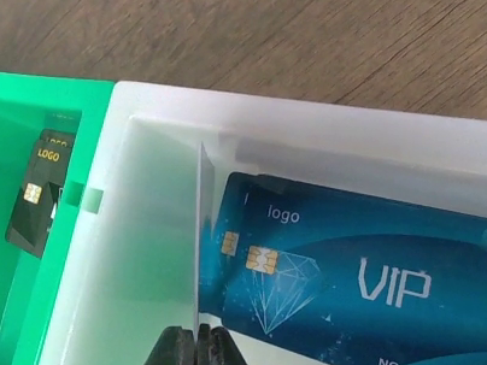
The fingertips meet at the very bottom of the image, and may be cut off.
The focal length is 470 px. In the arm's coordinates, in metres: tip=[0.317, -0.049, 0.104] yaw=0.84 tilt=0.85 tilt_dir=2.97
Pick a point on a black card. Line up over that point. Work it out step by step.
Black card: at (40, 192)
Spot straight below the gripper: (308, 337)
Gap right in the picture ≈ -0.127 m
Gap up in the picture ≈ 0.064 m
Picture right, in the arm's axes = (cos(yaw), sin(yaw)) = (cos(0.84), sin(0.84)) = (0.667, 0.745)
Picture up, in the arm's axes = (-sin(yaw), cos(yaw)) = (-0.745, 0.667)
Move = gap right × picture right + gap up × picture up = -0.127 × (0.667, 0.745) + 0.064 × (-0.745, 0.667) = (-0.132, -0.052) m
Target = tip + move = (0.317, -0.049) + (-0.132, -0.052) = (0.185, -0.101) m
Length of the move = √((-0.132)² + (-0.052)²) = 0.142 m
Lined up to begin with (within 0.02 m)? 0.142 ≥ 0.02, so no
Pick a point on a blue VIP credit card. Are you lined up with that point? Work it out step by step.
Blue VIP credit card: at (371, 294)
Spot straight below the gripper: (308, 337)
Gap right in the picture ≈ 0.021 m
Gap up in the picture ≈ 0.013 m
Picture right, in the arm's axes = (cos(yaw), sin(yaw)) = (cos(0.84), sin(0.84)) = (0.667, 0.745)
Picture up, in the arm's axes = (-sin(yaw), cos(yaw)) = (-0.745, 0.667)
Move = gap right × picture right + gap up × picture up = 0.021 × (0.667, 0.745) + 0.013 × (-0.745, 0.667) = (0.004, 0.024) m
Target = tip + move = (0.317, -0.049) + (0.004, 0.024) = (0.321, -0.025) m
Length of the move = √(0.004² + 0.024²) = 0.024 m
Lined up (within 0.02 m)? 0.024 ≥ 0.02, so no
